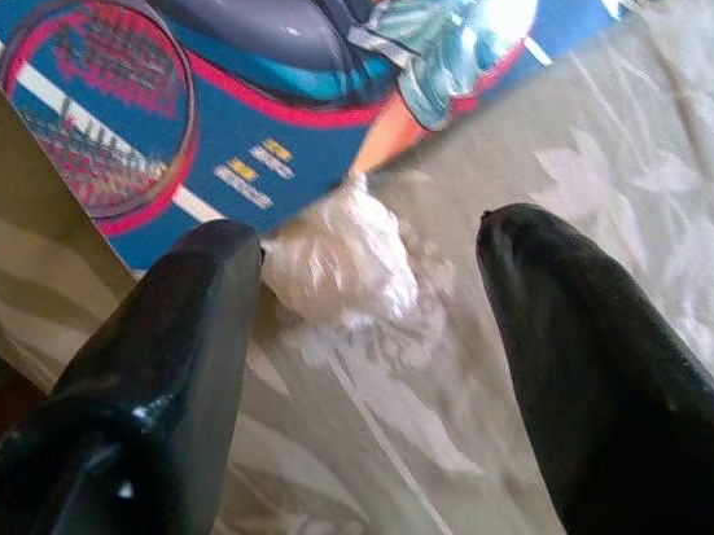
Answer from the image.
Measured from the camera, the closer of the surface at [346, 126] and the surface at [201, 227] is the surface at [201, 227].
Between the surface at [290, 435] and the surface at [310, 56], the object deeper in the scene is the surface at [290, 435].
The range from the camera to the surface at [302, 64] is 5.6 inches.
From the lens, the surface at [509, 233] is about 3.5 inches away.
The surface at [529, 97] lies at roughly 7.1 inches from the camera.
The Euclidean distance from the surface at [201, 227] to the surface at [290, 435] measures 3.8 inches.
